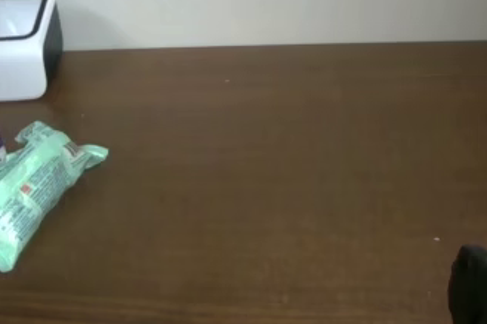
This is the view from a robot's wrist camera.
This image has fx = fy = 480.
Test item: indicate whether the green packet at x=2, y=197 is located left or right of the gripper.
Should be left.
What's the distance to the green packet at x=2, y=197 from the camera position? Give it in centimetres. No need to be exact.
It's roughly 32 centimeters from the lens.
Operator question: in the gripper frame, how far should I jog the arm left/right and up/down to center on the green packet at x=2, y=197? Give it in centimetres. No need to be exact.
The gripper should go 14 centimeters to the left and 12 centimeters down.
